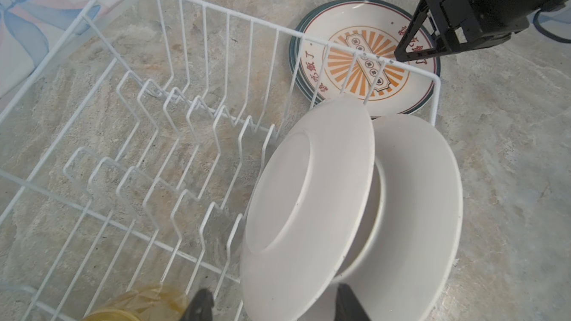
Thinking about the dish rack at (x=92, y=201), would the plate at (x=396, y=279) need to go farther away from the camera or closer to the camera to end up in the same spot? farther
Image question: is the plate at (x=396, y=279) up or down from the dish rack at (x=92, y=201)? down
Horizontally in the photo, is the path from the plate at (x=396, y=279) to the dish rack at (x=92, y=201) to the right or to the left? left
